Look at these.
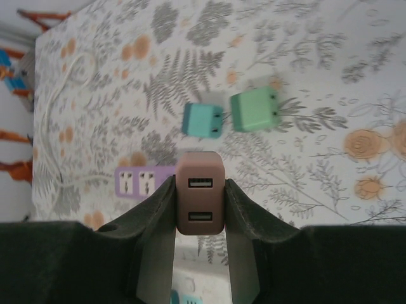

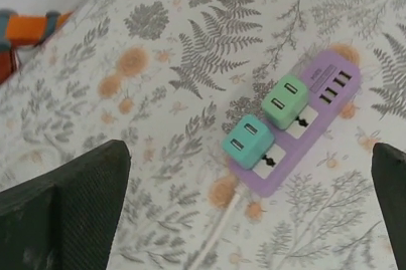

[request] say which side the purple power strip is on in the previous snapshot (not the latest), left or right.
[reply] left
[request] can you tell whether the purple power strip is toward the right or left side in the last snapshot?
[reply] right
